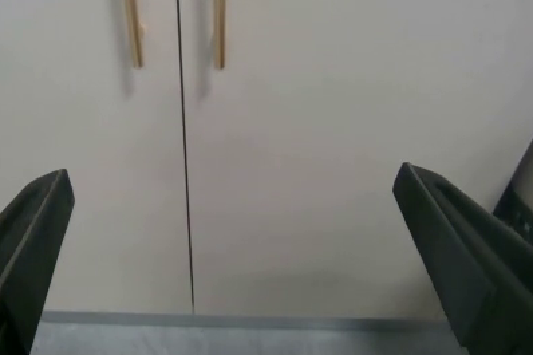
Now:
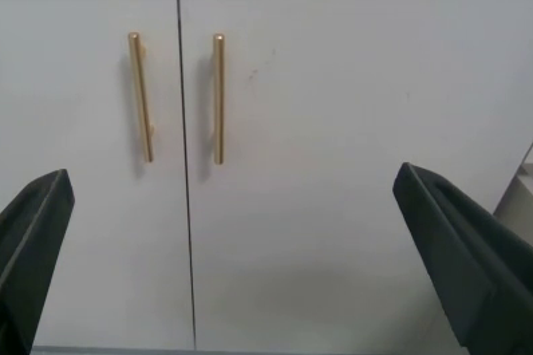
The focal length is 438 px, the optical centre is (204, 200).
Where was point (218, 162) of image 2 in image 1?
[219, 68]
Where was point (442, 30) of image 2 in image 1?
out of view
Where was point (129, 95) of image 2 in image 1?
out of view
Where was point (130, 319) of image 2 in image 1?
[121, 277]
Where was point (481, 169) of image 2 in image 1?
[514, 85]
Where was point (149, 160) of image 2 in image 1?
[139, 66]
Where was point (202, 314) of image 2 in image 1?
[201, 270]
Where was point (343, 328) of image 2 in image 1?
[354, 287]
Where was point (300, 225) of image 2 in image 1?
[310, 158]
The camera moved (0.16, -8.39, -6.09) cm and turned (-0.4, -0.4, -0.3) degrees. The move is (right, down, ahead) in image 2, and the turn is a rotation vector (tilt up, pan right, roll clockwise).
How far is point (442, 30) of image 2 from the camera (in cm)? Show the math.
Same point in image 1: out of view, so can't triangulate
Depth by eye ≈ 39.4 cm
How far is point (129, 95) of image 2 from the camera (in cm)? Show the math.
Same point in image 1: out of view, so can't triangulate
Depth by eye ≈ 43.8 cm
